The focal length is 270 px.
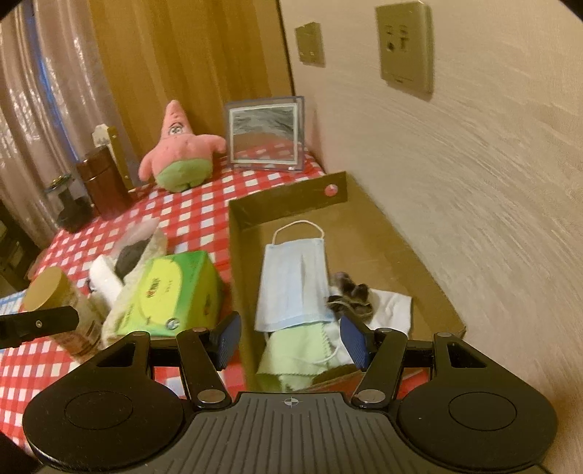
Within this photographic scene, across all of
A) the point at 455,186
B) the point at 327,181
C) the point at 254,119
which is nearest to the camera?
the point at 455,186

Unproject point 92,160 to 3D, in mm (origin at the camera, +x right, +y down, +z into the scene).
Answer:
(-519, -239, 549)

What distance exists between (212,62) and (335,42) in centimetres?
42.9

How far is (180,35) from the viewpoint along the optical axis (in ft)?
1.665

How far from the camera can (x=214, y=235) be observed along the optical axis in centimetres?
50.1

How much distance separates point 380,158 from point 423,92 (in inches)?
5.60

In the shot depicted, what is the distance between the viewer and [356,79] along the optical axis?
31.0cm

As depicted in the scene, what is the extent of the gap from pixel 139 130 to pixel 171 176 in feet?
0.740

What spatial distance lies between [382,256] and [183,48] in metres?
0.705

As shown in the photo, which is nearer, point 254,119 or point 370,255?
point 370,255

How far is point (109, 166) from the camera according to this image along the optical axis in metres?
0.591

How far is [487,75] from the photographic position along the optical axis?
0.114 metres

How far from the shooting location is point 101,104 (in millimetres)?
1154

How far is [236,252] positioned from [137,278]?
0.157m

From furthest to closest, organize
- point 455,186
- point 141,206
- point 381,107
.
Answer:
1. point 141,206
2. point 381,107
3. point 455,186

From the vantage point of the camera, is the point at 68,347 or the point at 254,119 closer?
the point at 68,347

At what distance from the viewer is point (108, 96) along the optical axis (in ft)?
3.791

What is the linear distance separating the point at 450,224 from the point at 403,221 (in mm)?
97

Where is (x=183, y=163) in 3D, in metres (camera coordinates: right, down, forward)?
(-0.260, -0.216, 0.604)

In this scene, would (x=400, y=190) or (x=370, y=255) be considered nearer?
(x=400, y=190)

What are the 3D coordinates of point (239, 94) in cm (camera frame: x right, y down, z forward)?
(-14.4, -44.0, 66.5)

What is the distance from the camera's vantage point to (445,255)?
9.48 inches

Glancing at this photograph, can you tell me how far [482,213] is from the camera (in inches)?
6.76
